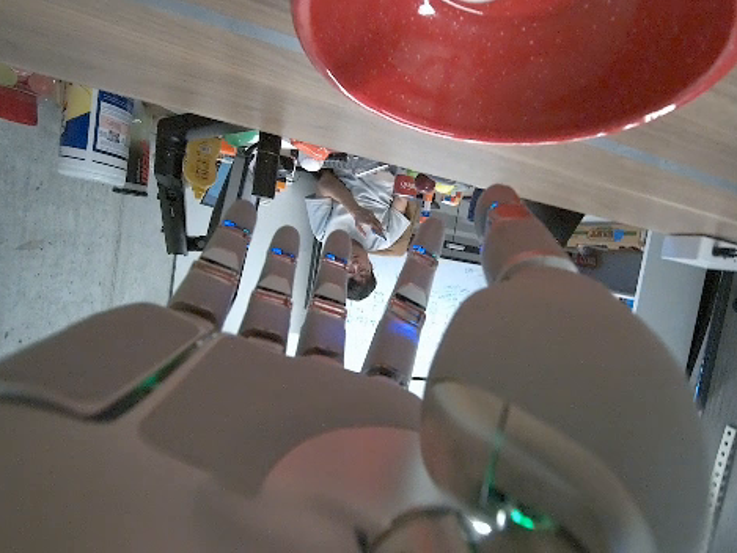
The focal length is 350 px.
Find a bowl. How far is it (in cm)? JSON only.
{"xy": [486, 65], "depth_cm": 20.3}
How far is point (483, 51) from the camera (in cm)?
19.9
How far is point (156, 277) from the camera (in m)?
1.783
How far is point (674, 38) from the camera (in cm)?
13.8
